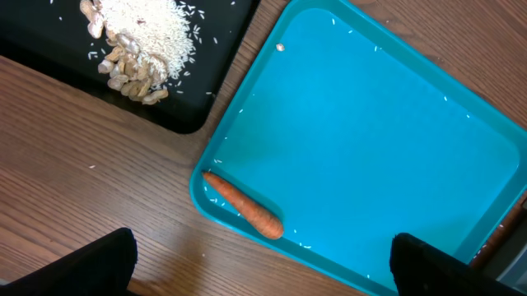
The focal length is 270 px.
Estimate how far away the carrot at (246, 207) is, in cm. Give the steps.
Real span ~ 12.5 cm
Edges: (204, 172), (281, 236)
Apparent span = sqrt((281 - 204)**2 + (236 - 172)**2) = 100 px
Depth = focal length * real span / apparent span = 270 * 12.5 / 100 = 33.8 cm
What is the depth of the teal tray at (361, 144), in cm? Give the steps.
Real span ~ 30.2 cm
Edges: (308, 265), (427, 60)
Apparent span = sqrt((427 - 308)**2 + (265 - 60)**2) = 237 px
Depth = focal length * real span / apparent span = 270 * 30.2 / 237 = 34.4 cm
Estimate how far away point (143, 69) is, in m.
0.291
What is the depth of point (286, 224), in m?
0.361
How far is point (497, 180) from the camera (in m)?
0.380
